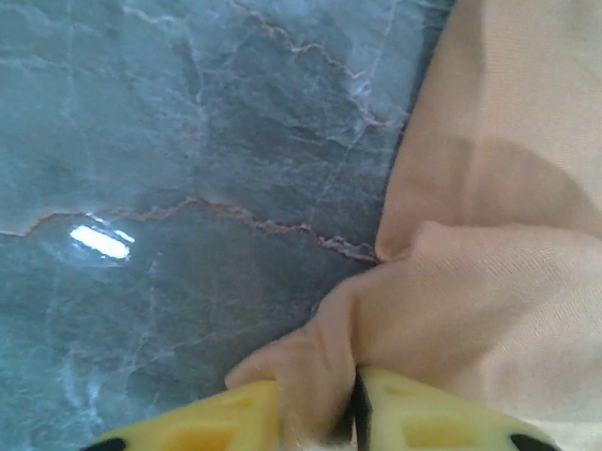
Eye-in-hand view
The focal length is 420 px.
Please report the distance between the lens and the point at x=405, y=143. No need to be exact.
~3 inches.
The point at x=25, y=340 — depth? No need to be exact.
~4 inches.
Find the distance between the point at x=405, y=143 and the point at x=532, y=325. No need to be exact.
~2 inches.
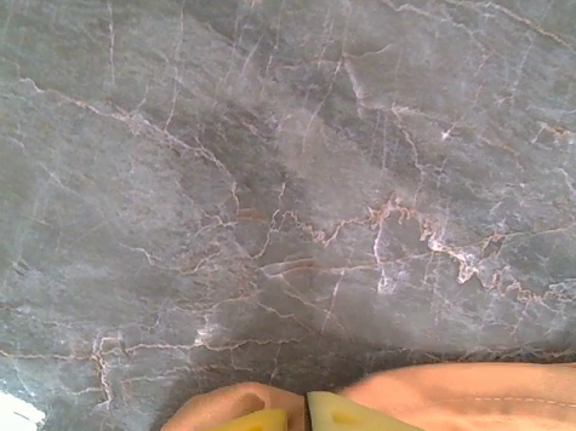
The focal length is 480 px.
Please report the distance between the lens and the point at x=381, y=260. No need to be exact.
~5 inches.
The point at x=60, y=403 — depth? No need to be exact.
~5 inches.
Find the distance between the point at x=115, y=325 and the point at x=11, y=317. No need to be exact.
~1 inch.
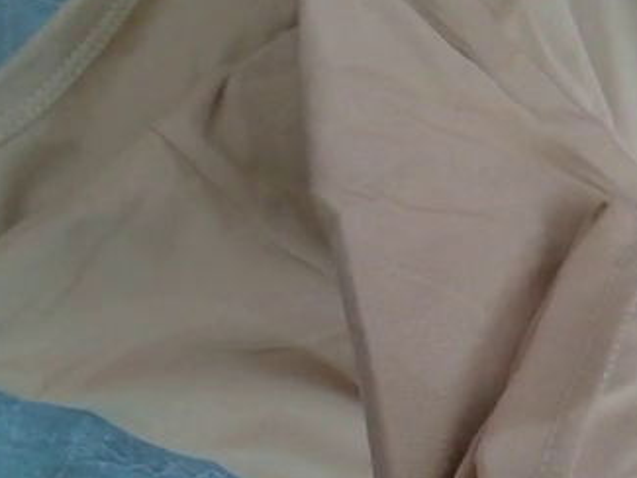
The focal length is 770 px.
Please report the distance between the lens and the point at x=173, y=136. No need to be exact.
~8 inches.
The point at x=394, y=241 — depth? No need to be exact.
~8 inches.
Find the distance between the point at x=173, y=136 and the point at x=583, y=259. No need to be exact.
~5 inches.
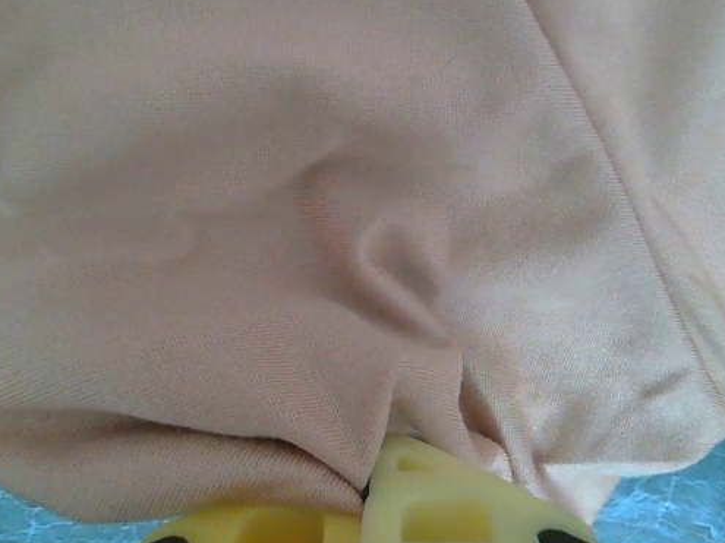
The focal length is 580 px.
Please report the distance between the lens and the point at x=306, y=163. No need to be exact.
~4 inches.
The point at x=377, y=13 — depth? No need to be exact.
~4 inches.
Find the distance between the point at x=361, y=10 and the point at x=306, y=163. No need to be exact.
~1 inch.
